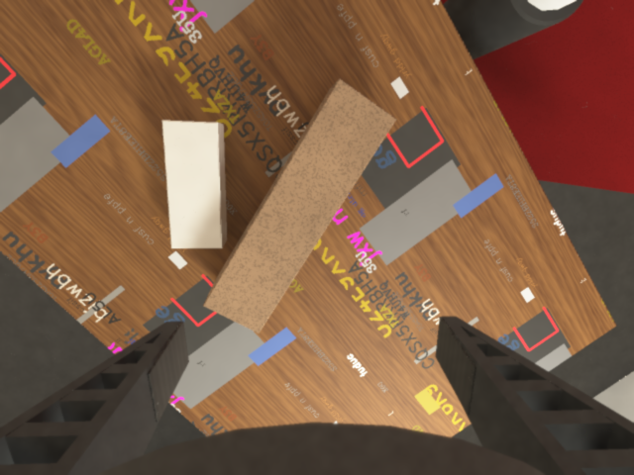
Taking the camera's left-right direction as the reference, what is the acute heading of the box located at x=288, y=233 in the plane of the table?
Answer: 58 deg
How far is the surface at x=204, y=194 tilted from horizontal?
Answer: 0 deg
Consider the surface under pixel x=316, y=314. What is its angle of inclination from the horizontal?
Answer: 0 deg
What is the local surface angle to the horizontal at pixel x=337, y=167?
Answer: 0 deg
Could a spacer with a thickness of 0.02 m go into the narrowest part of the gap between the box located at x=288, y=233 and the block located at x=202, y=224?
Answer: no
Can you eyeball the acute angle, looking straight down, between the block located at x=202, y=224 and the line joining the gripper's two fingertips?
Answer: 87 deg
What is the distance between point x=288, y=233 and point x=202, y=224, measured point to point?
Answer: 0.09 m
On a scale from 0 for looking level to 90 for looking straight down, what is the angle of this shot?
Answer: 74 deg
